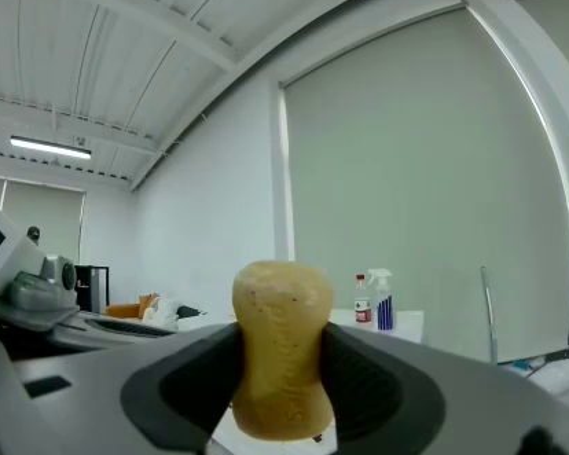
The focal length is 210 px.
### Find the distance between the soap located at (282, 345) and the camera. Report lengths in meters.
0.10 m

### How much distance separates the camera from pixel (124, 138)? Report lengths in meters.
2.41 m

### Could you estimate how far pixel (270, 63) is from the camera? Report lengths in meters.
1.56 m

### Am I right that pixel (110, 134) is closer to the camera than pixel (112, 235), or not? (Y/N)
Y

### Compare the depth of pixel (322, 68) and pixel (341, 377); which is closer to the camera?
Pixel (341, 377)

